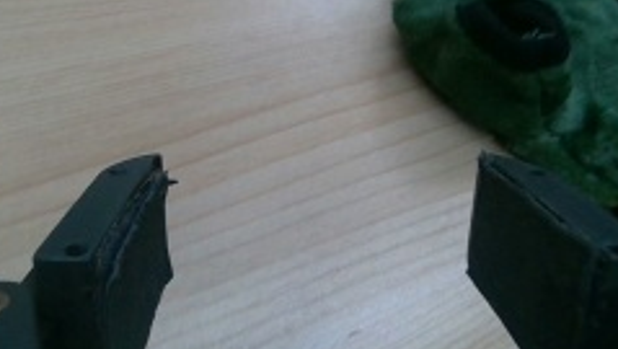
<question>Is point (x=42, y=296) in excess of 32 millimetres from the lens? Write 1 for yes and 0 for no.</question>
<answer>1</answer>
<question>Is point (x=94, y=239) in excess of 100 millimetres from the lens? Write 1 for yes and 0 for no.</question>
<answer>0</answer>
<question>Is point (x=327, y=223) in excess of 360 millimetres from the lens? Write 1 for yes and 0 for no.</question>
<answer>0</answer>
